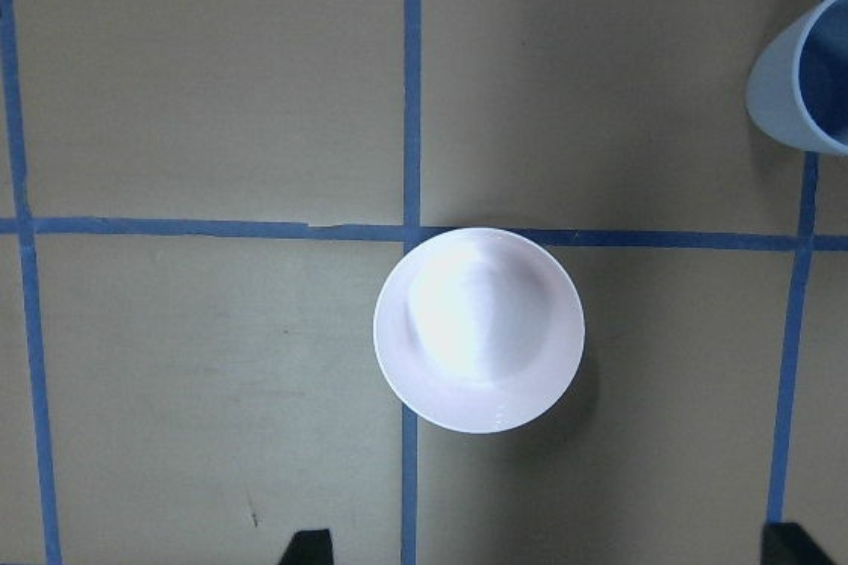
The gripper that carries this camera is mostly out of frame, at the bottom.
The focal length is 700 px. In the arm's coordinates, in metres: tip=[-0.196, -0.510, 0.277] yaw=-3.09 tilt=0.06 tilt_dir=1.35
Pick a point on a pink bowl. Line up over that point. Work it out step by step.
Pink bowl: at (479, 330)
Spot straight below the gripper: (515, 309)
Gap right in the picture ≈ -0.023 m
Gap up in the picture ≈ -0.014 m
Picture right, in the arm's axes = (cos(yaw), sin(yaw)) = (cos(-3.09), sin(-3.09)) = (-0.999, -0.052)
Picture up, in the arm's axes = (-sin(yaw), cos(yaw)) = (0.052, -0.999)
Move = gap right × picture right + gap up × picture up = -0.023 × (-0.999, -0.052) + (-0.014) × (0.052, -0.999) = (0.022, 0.015) m
Goal = tip + move = (-0.196, -0.510) + (0.022, 0.015) = (-0.174, -0.495) m
Length of the move = √(0.022² + 0.015²) = 0.027 m
Already lined up (within 0.02 m)? 0.027 ≥ 0.02, so no
